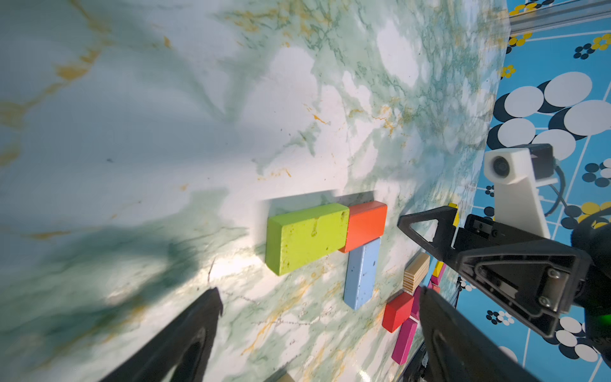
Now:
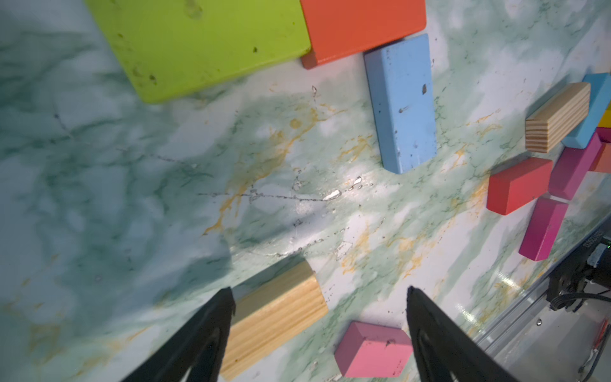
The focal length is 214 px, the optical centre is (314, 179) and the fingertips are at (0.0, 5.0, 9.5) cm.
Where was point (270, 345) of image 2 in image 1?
out of view
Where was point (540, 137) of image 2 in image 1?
[410, 282]
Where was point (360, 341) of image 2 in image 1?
out of view
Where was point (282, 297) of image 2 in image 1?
out of view
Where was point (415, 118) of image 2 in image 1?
[367, 277]
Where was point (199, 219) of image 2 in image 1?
[243, 343]
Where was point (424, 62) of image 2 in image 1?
[377, 250]
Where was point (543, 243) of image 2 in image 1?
[405, 350]
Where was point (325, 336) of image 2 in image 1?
out of view
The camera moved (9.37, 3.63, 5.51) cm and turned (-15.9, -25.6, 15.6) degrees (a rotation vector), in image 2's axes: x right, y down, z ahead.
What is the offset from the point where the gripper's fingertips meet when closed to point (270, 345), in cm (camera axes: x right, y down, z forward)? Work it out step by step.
Match in image 1: out of view, so can't triangulate
Depth ≈ 11.4 cm
Right of the camera ≈ -2.4 cm
Down from the camera ≈ 8.3 cm
Offset = (right, down, depth) − fingertips = (-2.4, 8.3, 11.4) − (0.0, 5.0, 9.5) = (-2.4, 3.3, 1.9) cm
Between the fingers? no
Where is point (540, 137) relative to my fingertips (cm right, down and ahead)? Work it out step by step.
Match in image 1: (410, 282)
Lens distortion: small, but non-square pixels can throw off triangulation
Depth ≈ 17.5 cm
Right of the camera ≈ 18.5 cm
Down from the camera ≈ -3.2 cm
Offset = (right, down, depth) − fingertips = (18.5, -3.2, 17.5) − (0.0, 5.0, 9.5) = (18.5, -8.2, 8.0) cm
Between the fingers? no
